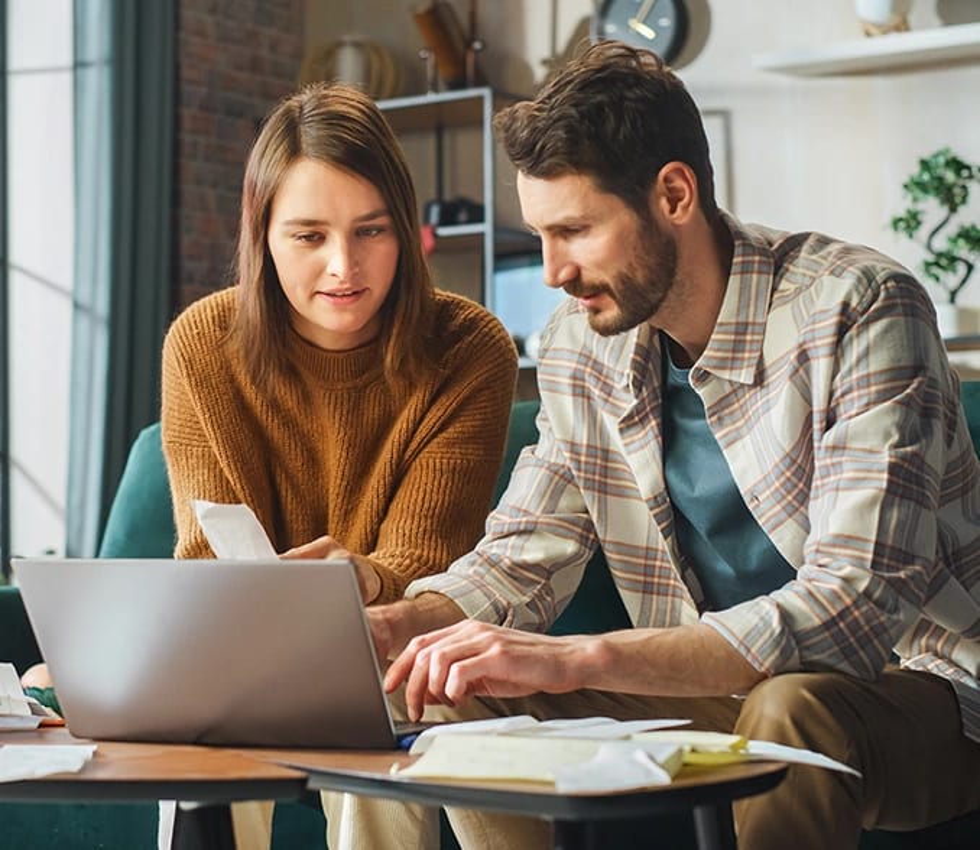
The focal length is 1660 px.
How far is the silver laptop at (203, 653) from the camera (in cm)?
138.4
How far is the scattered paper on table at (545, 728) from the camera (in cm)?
132.3
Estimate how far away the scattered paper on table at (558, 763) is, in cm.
119.1
